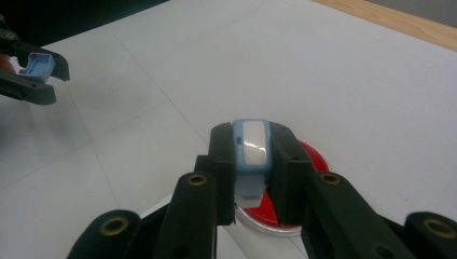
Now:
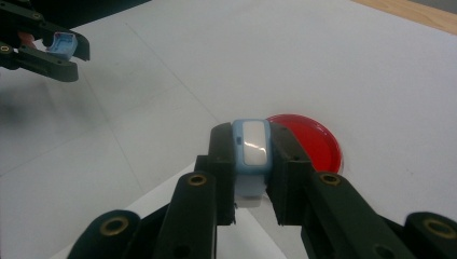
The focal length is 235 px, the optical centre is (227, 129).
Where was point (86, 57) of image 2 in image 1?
[66, 77]
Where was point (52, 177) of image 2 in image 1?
[29, 205]
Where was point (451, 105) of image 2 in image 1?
[445, 121]
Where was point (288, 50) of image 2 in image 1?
[278, 63]
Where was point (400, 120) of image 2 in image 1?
[393, 138]
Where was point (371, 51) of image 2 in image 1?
[363, 64]
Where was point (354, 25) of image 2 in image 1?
[345, 36]
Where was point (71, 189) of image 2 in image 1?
[49, 218]
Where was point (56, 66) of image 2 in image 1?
[30, 90]
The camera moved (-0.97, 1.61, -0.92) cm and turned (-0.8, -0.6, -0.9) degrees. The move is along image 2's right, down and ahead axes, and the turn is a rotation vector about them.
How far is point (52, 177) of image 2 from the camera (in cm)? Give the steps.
Match in image 1: (29, 205)
Lens distortion: small
Without the rotation = (29, 205) rotated by (0.8, 0.6, 0.9) degrees = (33, 198)
Disparity in y = 198 - 177 = 21 px
Pixels from centre = 198 - 129 = 69 px
Depth = (focal length * move down - pixels from centre * move ahead) / disparity = (235 * 1.61 - 69 * (-0.92)) / 21 = (378.35 - (-63.48)) / 21 = 441.83 / 21 = 21.0 cm
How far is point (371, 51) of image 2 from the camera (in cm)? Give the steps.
Match in image 1: (363, 64)
Lens distortion: small
Without the rotation = (363, 64) rotated by (0.8, 0.6, 0.9) degrees = (368, 62)
Disparity in y = 62 - 51 = 11 px
Pixels from centre = 62 - 129 = -67 px
Depth = (focal length * move down - pixels from centre * move ahead) / disparity = (235 * 1.61 - (-67) * (-0.92)) / 11 = (378.35 - 61.64) / 11 = 316.71 / 11 = 28.8 cm
